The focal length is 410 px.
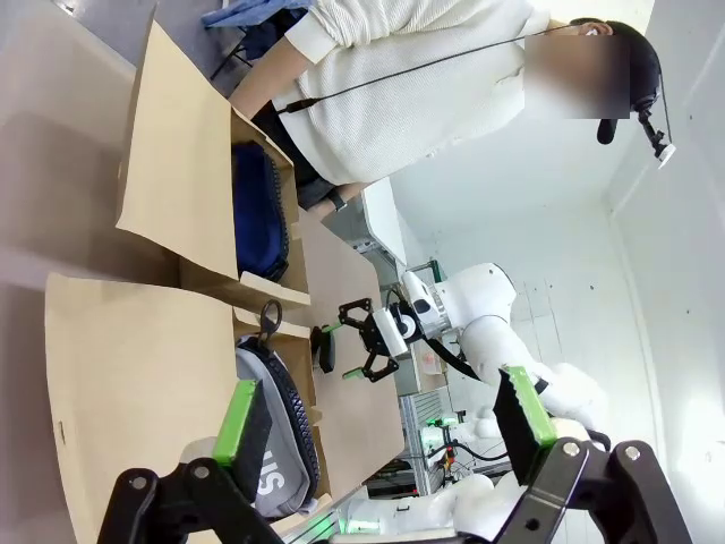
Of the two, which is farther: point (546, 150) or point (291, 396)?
point (546, 150)

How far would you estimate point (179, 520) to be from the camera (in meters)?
0.084

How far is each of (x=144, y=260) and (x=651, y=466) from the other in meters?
0.456

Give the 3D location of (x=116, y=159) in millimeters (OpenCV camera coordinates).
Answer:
(-271, -131, 382)

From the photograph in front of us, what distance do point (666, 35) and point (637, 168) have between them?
122.3 centimetres

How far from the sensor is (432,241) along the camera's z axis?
411.2cm

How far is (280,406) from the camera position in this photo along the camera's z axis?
0.408 meters

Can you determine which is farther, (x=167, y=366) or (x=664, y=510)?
(x=167, y=366)

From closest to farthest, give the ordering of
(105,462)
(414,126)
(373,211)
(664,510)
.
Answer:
(664,510) → (105,462) → (414,126) → (373,211)

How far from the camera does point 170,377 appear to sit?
30.0cm

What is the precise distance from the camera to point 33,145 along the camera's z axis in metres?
0.275

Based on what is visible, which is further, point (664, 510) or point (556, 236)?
point (556, 236)

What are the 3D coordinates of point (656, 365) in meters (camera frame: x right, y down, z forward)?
(2.464, 0.732, 2.766)

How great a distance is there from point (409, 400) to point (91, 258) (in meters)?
2.097

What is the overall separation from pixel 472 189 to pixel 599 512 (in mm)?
3560

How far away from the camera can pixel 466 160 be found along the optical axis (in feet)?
10.005

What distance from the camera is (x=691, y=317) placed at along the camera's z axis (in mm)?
2152

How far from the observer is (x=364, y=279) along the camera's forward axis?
1.177 m

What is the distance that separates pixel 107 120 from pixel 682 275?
313.4cm

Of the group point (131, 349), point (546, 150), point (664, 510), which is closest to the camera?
point (664, 510)

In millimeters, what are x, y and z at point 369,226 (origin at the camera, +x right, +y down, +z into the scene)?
(27, -187, 1474)

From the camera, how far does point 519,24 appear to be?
0.658 metres

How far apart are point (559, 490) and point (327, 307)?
2.648 ft
